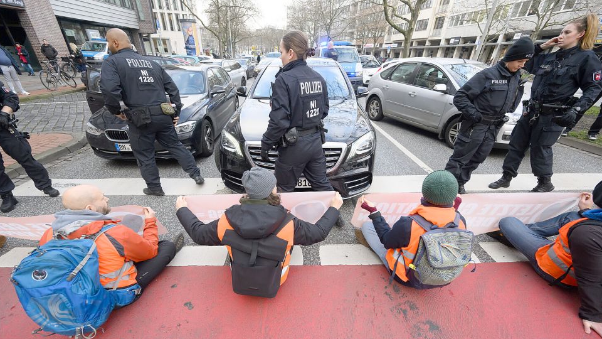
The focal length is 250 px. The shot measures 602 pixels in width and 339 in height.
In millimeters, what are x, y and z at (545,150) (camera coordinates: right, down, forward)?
(3207, -243, 3300)

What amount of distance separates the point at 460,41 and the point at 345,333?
1854 inches

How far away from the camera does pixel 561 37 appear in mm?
3063

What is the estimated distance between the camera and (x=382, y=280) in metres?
2.23

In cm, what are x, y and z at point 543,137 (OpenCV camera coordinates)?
(311, -41, 322)

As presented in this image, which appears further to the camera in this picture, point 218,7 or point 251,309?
point 218,7

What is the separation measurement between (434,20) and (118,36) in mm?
50834

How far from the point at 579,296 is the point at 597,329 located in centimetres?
22

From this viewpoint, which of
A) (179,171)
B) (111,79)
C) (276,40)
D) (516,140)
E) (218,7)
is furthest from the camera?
(276,40)

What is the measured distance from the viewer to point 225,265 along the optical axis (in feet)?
7.70

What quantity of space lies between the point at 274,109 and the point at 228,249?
1.21 meters

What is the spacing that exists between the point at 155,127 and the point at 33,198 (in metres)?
2.02

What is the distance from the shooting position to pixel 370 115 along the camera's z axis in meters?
7.47

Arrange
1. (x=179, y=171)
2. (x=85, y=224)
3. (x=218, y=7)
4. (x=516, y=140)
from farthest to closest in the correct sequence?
(x=218, y=7) → (x=179, y=171) → (x=516, y=140) → (x=85, y=224)

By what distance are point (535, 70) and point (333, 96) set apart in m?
2.76

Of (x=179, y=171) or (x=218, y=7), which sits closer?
(x=179, y=171)

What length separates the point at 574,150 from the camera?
5.31 meters

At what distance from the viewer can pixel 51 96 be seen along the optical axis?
910cm

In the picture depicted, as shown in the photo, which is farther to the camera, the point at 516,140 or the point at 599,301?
the point at 516,140

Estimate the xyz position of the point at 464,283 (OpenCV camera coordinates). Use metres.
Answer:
(1.43, 1.00, 2.20)

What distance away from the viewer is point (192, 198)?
2.34 m

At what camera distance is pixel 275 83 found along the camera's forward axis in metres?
2.14

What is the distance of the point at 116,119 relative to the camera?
153 inches
